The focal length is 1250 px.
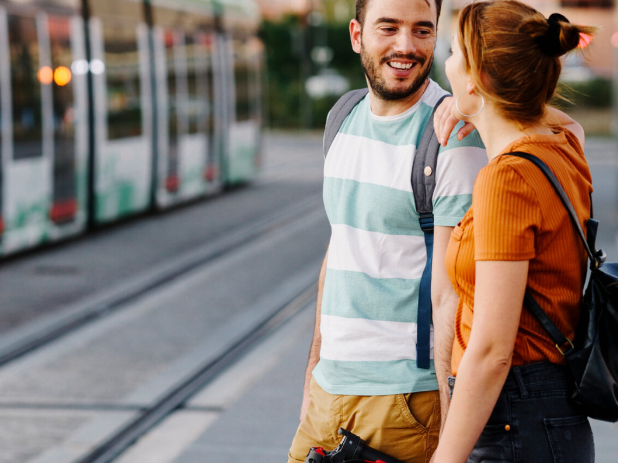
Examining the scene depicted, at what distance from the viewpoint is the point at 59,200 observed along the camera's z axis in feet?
43.8

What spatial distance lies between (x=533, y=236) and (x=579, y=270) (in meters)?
0.16

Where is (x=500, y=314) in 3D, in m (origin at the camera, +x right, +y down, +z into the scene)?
(0.34, 0.15, 2.25)

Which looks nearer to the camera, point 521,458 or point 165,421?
point 521,458

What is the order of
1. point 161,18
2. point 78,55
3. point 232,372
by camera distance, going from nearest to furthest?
point 232,372 → point 78,55 → point 161,18

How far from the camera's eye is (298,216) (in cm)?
1727

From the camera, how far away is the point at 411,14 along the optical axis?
2.70m

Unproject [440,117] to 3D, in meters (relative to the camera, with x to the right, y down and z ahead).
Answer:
(0.27, -0.23, 2.59)

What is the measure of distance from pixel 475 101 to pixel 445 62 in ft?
0.41

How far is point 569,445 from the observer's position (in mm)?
2350

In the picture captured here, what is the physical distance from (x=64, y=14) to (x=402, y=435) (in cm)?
1142

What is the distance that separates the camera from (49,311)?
9837mm

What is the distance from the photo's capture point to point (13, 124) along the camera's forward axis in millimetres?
12013

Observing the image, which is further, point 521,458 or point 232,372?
point 232,372

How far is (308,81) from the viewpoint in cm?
4724

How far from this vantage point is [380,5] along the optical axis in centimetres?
272

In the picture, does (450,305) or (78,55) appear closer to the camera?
(450,305)

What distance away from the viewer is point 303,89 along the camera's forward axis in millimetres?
47601

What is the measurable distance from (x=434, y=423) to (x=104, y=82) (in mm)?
12400

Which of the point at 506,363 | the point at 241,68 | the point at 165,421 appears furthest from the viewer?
the point at 241,68

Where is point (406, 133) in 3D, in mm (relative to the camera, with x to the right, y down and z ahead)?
(209, -211, 2705)

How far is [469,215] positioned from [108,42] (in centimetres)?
1292

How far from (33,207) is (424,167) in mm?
10449
